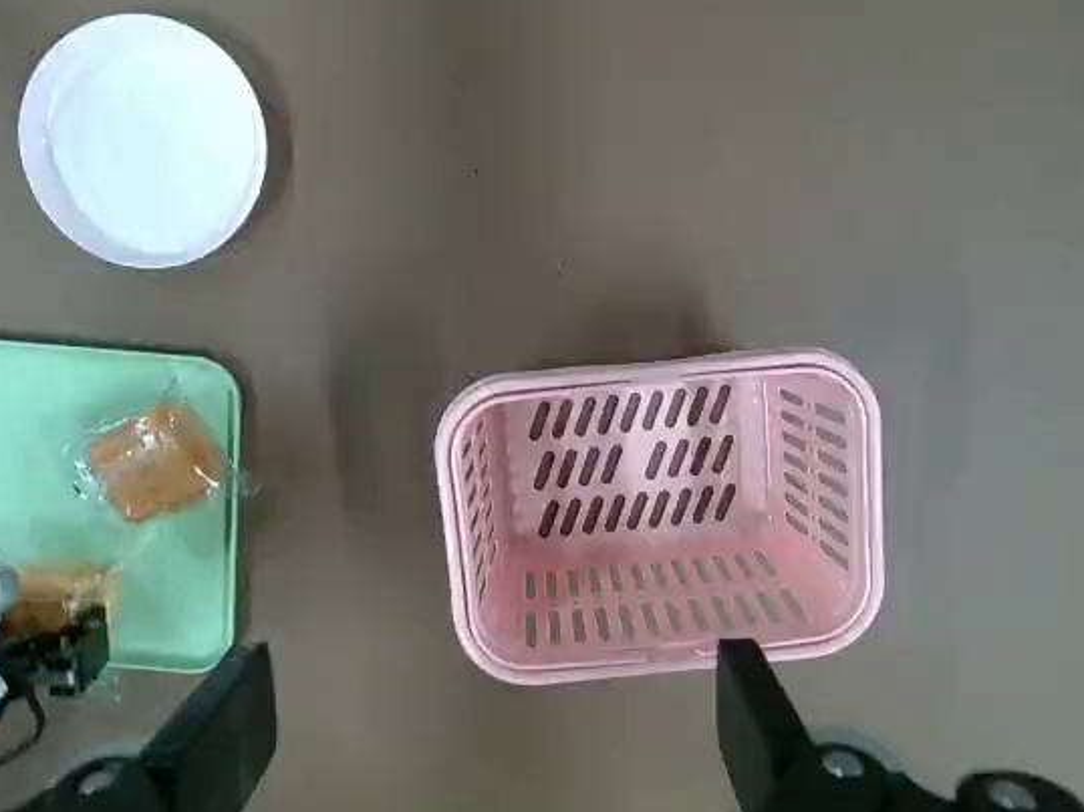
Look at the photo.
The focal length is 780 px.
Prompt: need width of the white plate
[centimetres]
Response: 18.5

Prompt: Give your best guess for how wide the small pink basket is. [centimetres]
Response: 27.6

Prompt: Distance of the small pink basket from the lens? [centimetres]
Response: 64.3

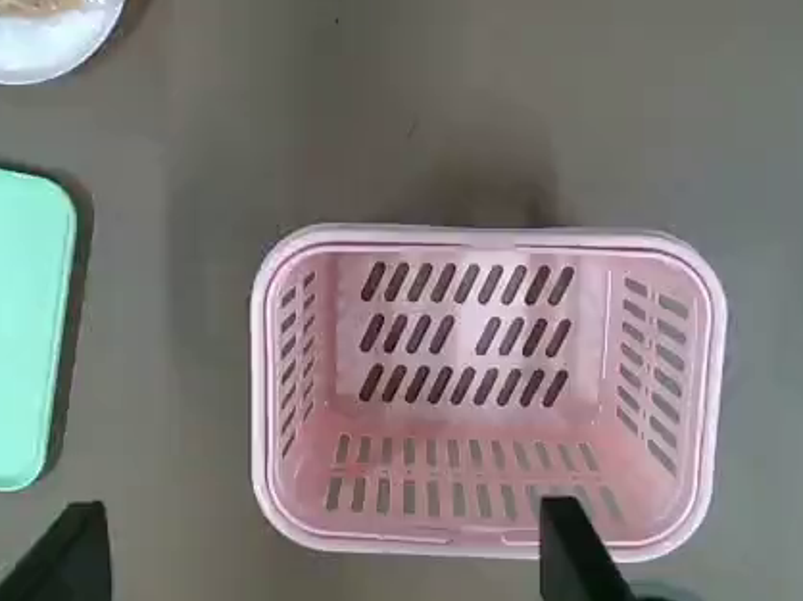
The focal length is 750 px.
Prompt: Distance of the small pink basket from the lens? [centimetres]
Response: 59.3

